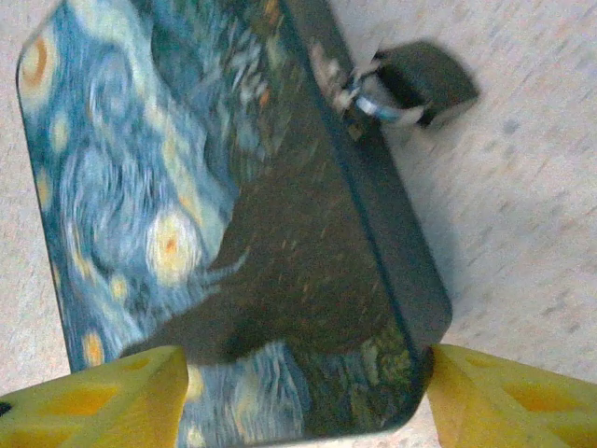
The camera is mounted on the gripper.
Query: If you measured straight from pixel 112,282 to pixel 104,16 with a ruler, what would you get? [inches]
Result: 3.7 in
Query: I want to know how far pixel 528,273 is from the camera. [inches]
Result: 5.1 in
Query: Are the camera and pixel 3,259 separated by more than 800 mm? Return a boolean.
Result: false
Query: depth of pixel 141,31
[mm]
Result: 119 mm
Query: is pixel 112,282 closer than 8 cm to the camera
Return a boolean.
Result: false
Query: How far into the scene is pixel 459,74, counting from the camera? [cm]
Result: 13.4 cm
